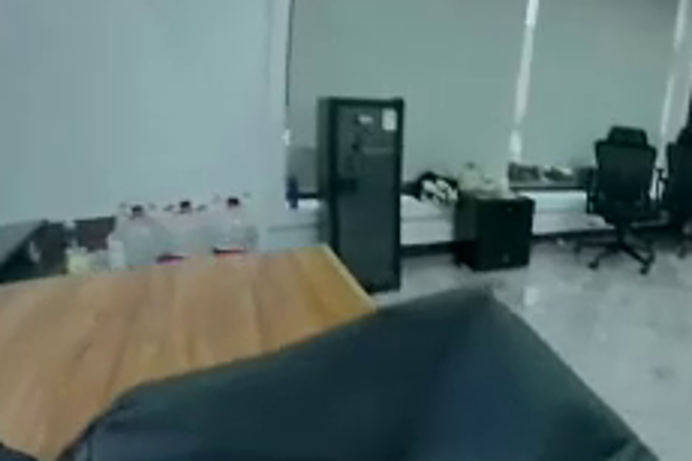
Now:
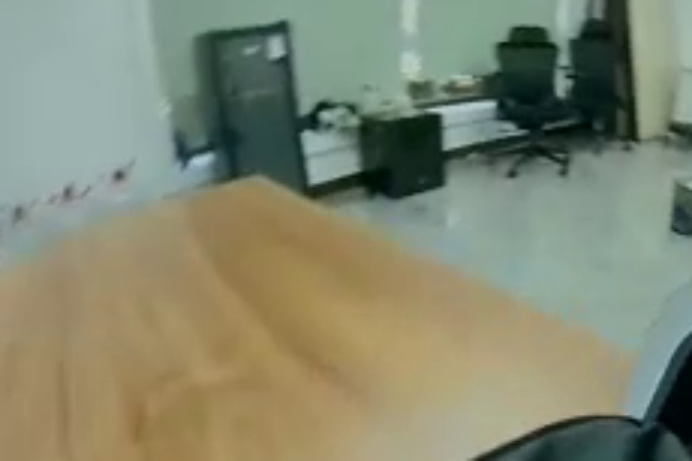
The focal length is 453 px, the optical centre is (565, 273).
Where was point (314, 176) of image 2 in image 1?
[407, 237]
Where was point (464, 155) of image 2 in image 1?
[552, 240]
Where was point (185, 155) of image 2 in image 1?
[295, 197]
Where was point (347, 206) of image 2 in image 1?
[432, 270]
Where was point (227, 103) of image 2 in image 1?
[340, 159]
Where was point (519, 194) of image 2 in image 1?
[597, 286]
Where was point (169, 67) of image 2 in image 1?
[293, 119]
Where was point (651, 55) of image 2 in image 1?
out of view
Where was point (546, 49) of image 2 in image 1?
[644, 151]
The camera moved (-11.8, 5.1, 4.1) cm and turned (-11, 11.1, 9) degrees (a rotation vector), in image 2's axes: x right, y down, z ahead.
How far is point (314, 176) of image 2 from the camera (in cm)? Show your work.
Same point in image 1: (407, 237)
Lens distortion: too large to triangulate
Depth ≈ 274.4 cm
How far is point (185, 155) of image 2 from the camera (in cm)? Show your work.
Same point in image 1: (295, 197)
Lens distortion: too large to triangulate
Depth ≈ 211.2 cm
